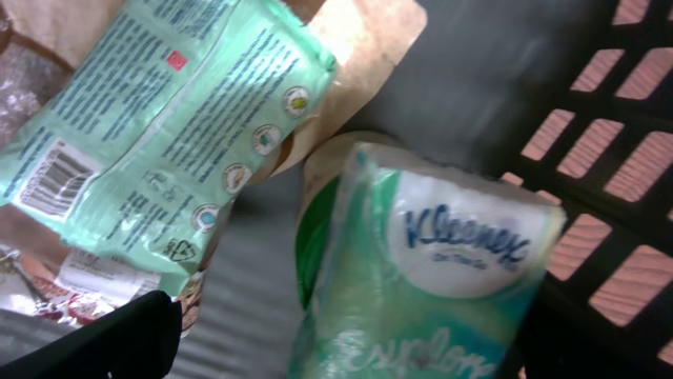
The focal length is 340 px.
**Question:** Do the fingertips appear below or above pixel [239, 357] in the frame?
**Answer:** above

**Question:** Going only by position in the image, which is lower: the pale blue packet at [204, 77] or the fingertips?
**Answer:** the fingertips

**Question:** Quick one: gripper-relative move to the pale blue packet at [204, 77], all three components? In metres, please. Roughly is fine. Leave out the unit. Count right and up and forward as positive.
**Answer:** (-0.05, +0.05, +0.07)

